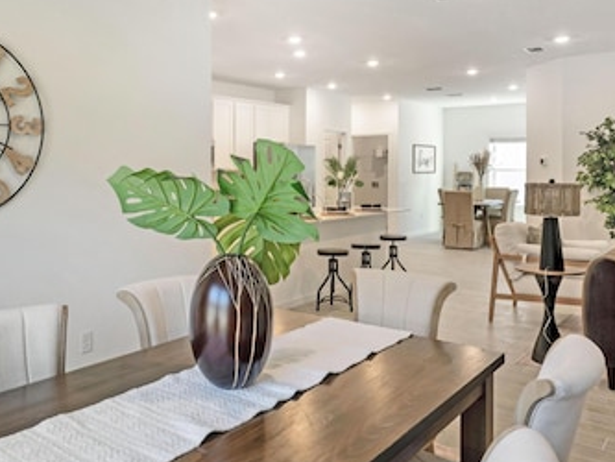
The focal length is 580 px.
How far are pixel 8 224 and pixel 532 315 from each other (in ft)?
16.4

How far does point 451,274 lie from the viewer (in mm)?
8258

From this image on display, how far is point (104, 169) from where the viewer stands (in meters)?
3.20

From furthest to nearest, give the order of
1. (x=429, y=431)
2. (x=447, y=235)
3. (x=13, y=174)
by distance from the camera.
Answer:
(x=447, y=235), (x=13, y=174), (x=429, y=431)

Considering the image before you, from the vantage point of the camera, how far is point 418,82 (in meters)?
8.84

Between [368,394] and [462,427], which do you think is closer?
[368,394]

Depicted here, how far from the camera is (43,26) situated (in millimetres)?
2785

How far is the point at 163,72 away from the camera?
352cm

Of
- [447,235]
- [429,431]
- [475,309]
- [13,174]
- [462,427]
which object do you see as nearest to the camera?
[429,431]

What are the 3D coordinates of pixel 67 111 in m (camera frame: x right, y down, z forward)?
(-1.32, -0.65, 2.96)

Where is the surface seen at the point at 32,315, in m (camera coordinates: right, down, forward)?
(-0.93, 0.29, 1.87)

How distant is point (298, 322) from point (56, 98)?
1.76 metres

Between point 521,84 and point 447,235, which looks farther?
point 447,235

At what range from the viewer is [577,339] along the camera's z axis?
6.02 ft

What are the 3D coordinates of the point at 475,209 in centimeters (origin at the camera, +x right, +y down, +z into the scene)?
(296, -43, 1104)

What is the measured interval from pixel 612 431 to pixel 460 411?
202 centimetres

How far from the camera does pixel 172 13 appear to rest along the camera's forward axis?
3561 millimetres

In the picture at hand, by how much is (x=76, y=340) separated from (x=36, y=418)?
1.82m

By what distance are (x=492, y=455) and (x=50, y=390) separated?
1143 millimetres

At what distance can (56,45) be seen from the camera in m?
2.86

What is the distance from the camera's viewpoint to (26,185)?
9.11 feet

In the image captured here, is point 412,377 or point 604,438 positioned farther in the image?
point 604,438

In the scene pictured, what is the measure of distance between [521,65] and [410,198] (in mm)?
4519
